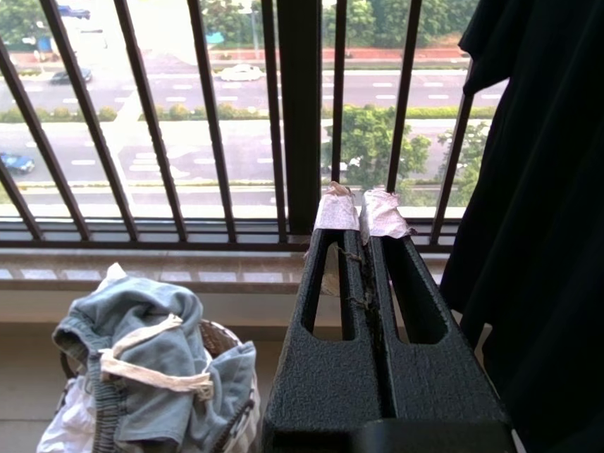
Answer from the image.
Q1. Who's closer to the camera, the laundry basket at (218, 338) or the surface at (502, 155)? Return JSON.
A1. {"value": "surface at (502, 155)"}

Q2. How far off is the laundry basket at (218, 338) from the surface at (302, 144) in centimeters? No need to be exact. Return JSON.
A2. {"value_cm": 45}

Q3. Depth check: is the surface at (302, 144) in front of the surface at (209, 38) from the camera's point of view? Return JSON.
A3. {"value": false}

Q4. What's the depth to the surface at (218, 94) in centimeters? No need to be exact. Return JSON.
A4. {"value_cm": 93}

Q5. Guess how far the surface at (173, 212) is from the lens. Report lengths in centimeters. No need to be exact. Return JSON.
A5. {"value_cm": 111}

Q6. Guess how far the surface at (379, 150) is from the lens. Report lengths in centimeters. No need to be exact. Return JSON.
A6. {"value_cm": 101}

